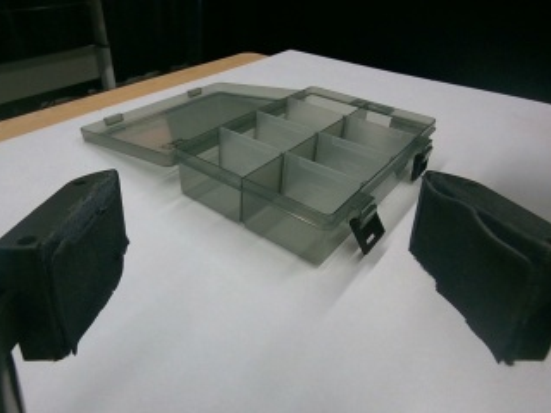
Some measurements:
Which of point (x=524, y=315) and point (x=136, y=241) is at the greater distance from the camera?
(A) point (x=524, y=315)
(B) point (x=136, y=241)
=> B
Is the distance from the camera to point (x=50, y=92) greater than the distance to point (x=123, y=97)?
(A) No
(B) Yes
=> B
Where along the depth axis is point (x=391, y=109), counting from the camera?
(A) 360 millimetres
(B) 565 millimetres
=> A
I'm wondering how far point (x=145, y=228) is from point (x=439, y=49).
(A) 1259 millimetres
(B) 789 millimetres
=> B
